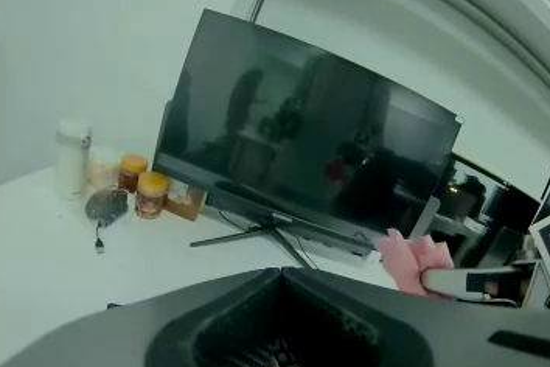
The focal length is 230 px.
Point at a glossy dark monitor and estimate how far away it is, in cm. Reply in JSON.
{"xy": [303, 143], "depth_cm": 47.1}
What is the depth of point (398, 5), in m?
0.75
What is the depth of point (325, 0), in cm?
75.4
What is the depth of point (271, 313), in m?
0.09
